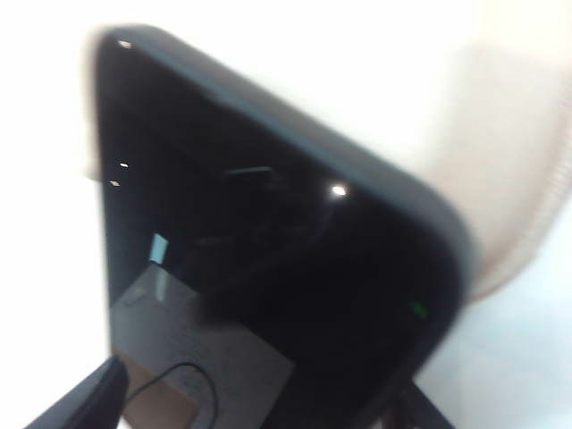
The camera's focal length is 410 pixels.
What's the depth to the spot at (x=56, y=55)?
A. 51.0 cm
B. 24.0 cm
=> B.
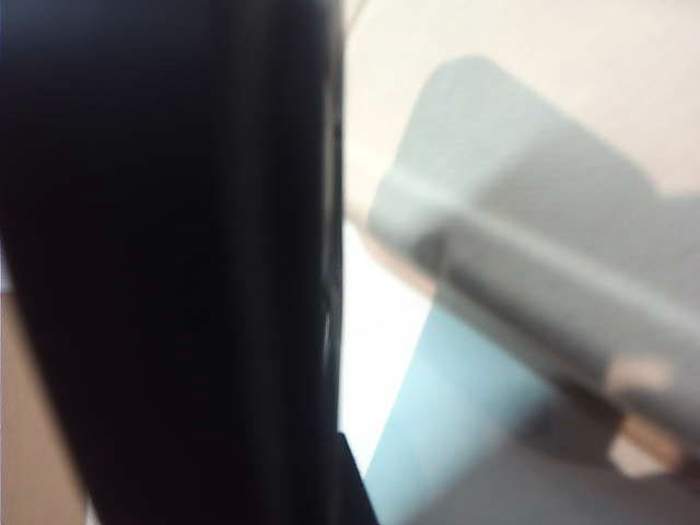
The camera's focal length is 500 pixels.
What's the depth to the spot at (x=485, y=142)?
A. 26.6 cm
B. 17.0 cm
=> B.
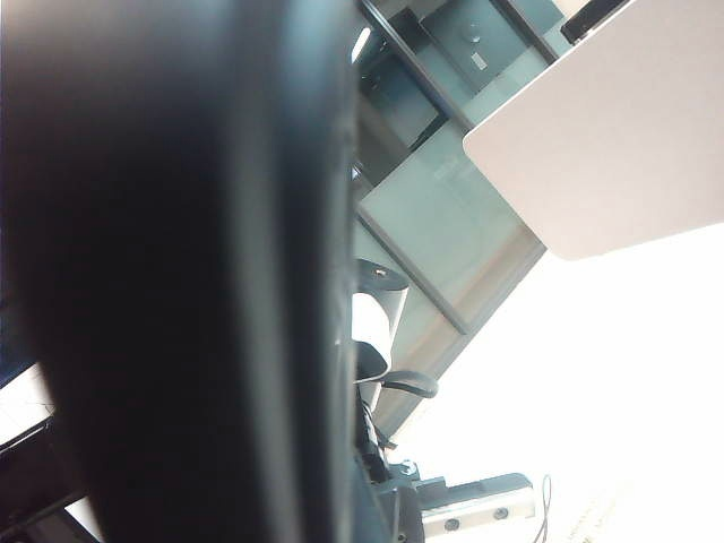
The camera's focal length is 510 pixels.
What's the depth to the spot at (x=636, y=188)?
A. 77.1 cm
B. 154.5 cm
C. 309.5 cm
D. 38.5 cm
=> A.
